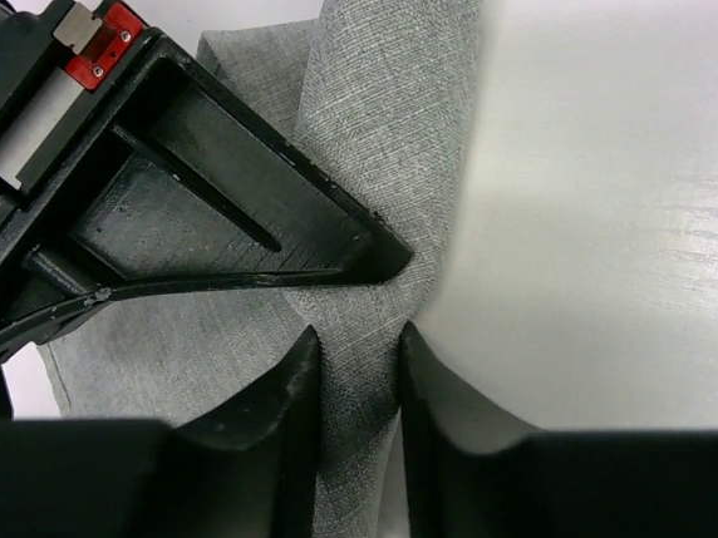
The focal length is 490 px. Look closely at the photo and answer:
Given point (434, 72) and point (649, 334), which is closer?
point (649, 334)

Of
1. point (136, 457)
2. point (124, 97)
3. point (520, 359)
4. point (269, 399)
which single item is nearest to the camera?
point (136, 457)

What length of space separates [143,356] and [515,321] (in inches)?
6.62

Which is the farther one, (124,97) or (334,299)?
(334,299)

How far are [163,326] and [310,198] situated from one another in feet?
0.401

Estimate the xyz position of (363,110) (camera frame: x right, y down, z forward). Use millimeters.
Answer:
(1, -46, 143)

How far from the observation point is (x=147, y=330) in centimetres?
22.3

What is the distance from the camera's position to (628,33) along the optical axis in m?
0.126

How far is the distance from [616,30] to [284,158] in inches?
3.69

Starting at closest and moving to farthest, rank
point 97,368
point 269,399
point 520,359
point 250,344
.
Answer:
point 269,399, point 520,359, point 250,344, point 97,368

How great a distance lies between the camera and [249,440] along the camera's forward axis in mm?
66

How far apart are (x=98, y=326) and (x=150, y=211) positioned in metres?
0.148

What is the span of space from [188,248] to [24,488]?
103mm

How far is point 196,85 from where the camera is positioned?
4.76 inches

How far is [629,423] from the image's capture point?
11.7cm

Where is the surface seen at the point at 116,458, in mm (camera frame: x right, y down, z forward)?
(-17, 13, 33)

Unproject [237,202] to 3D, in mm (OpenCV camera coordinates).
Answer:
(-32, -17, 130)

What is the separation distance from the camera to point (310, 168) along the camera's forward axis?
0.425ft

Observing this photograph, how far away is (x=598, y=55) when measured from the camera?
0.130 metres

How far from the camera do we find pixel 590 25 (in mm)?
132

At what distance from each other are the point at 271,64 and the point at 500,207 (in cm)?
10.7

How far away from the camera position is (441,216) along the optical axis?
145 mm

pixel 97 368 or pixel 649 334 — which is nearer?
pixel 649 334
